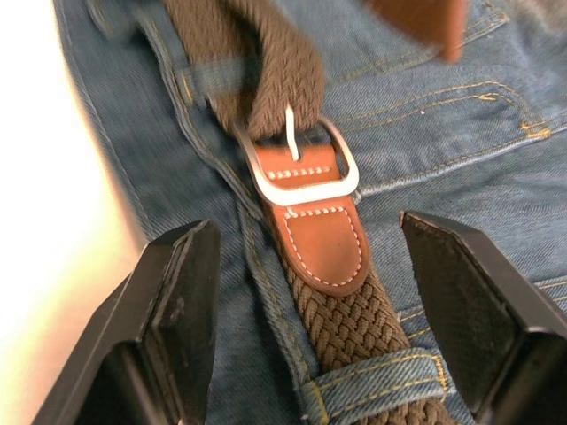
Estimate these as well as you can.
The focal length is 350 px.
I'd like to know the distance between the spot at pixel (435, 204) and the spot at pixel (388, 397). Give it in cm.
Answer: 9.8
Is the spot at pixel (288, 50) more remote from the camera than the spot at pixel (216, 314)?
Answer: Yes
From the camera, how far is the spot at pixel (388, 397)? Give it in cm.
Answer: 9.2
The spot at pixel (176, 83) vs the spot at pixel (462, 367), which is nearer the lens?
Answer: spot at pixel (462, 367)
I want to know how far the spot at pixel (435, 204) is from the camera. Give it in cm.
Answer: 16.3
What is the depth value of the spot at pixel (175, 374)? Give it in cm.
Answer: 6.3
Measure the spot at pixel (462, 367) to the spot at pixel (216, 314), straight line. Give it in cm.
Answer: 5.8
